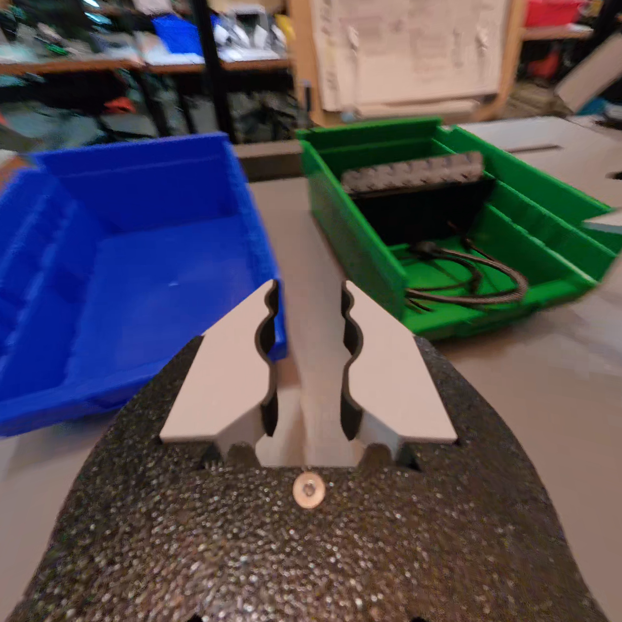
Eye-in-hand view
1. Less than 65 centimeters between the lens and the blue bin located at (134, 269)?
yes
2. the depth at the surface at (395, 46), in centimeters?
36.2 centimeters
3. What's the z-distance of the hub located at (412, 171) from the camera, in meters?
0.333 meters
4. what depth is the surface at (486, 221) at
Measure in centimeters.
32.7 centimeters
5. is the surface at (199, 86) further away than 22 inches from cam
yes
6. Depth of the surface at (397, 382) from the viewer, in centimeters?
7.7 centimeters
